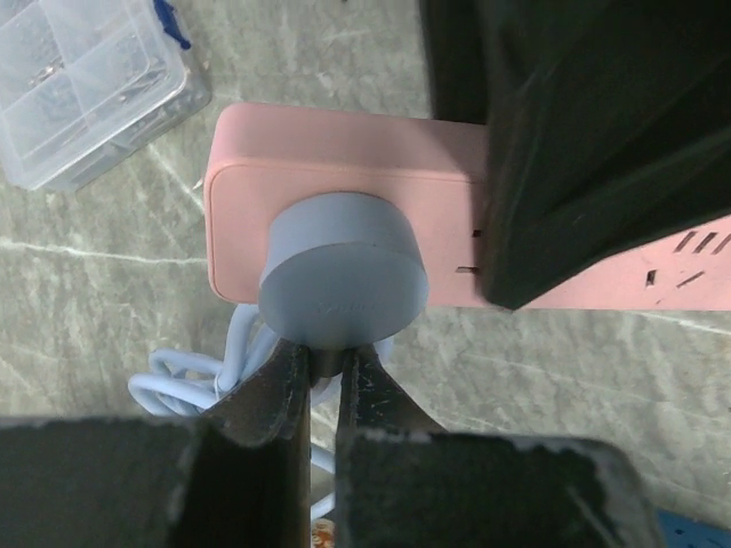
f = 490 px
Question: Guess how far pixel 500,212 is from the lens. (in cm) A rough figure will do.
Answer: 10 centimeters

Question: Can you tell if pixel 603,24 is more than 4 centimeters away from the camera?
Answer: yes

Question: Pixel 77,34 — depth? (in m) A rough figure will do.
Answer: 0.29 meters

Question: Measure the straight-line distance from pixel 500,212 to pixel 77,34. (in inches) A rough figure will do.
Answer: 12 inches

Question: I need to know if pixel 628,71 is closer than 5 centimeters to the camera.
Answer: no

